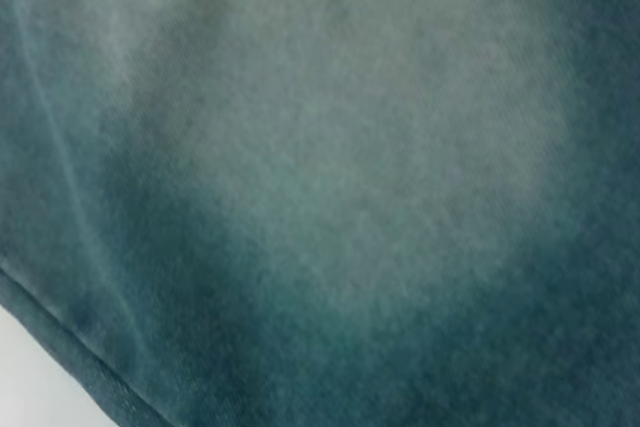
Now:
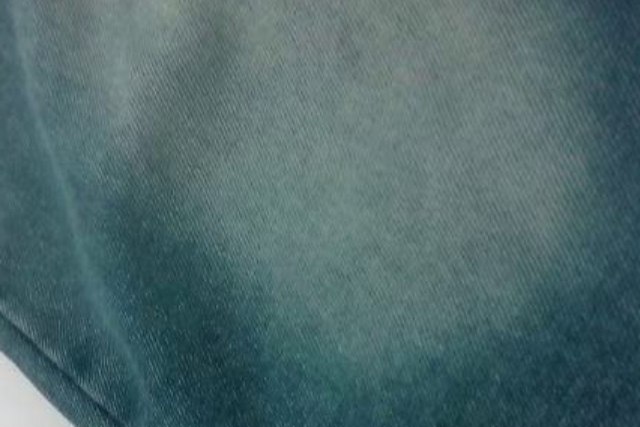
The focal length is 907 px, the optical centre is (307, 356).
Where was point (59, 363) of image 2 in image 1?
[60, 318]
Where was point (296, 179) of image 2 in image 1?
[287, 136]
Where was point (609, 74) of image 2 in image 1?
[588, 30]
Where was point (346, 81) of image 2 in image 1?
[335, 39]
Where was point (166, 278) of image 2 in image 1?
[161, 235]
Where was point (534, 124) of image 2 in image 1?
[516, 80]
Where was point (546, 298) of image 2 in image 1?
[526, 250]
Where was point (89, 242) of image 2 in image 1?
[86, 200]
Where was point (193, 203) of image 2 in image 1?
[187, 161]
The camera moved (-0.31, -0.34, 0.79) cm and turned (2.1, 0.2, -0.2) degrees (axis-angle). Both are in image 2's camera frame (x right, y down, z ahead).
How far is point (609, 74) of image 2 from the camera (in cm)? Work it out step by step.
Same point in image 1: (588, 30)
Lens distortion: small
Corrected for the turn = (588, 30) rotated by (-2.1, -0.2, 0.2) degrees = (582, 68)
Shift in x = 582 − 609 = -27 px
Pixels from centre = 582 − 307 = 275 px
Depth = (focal length × move right − pixels from centre × move ahead) ÷ shift = (907 × (-0.31) − 275 × 0.79) ÷ (-27) = (-281.17 − 217.25) ÷ (-27) = -498.42 ÷ (-27) = 18.5 cm
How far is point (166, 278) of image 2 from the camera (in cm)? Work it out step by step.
Same point in image 1: (161, 235)
Lens distortion: small
Corrected for the turn = (161, 235) rotated by (-2.1, -0.2, 0.2) degrees = (159, 268)
Shift in y = 268 − 278 = -10 px
Pixels from centre = 268 − 356 = -88 px
Depth = (focal length × move down − pixels from centre × move ahead) ÷ shift = (907 × (-0.34) − (-88) × 0.79) ÷ (-10) = (-308.38 − (-69.52)) ÷ (-10) = -238.86 ÷ (-10) = 23.9 cm
